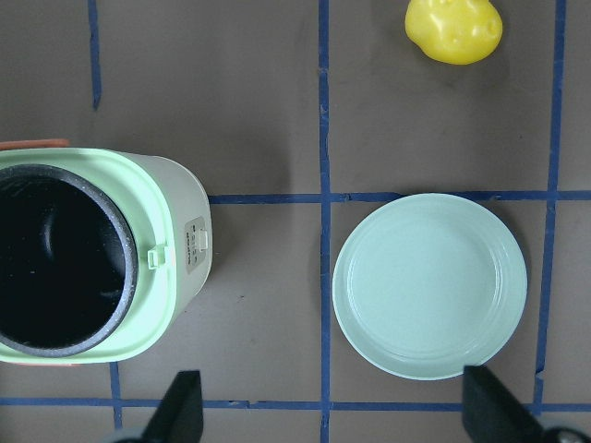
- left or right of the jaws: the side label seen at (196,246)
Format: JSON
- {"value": "left"}
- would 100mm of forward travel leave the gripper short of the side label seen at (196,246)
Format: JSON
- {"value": true}
